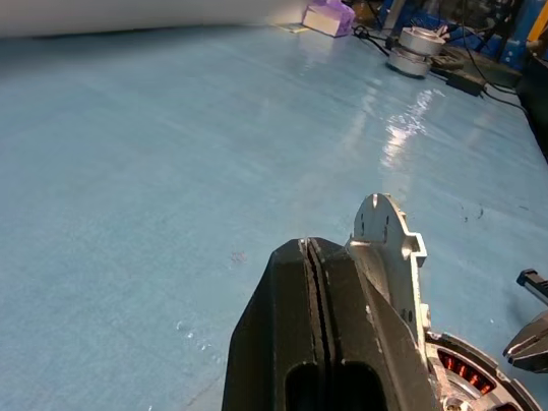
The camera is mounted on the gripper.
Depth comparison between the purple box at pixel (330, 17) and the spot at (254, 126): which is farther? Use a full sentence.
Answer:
Comparing how far the purple box at pixel (330, 17) and the spot at (254, 126) are from the camera, the farther is the purple box at pixel (330, 17).
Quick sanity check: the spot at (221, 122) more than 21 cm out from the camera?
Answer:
Yes
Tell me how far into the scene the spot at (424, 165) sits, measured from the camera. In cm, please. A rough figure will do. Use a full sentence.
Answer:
Seen from the camera, the spot at (424, 165) lies at a depth of 49 cm.
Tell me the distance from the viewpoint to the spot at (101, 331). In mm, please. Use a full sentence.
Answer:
The camera sees the spot at (101, 331) at a depth of 210 mm.
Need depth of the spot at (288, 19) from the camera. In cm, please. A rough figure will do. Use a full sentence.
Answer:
Along the camera's viewing axis, the spot at (288, 19) is 88 cm out.
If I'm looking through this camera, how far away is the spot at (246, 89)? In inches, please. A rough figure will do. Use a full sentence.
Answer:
The camera is separated from the spot at (246, 89) by 21 in.
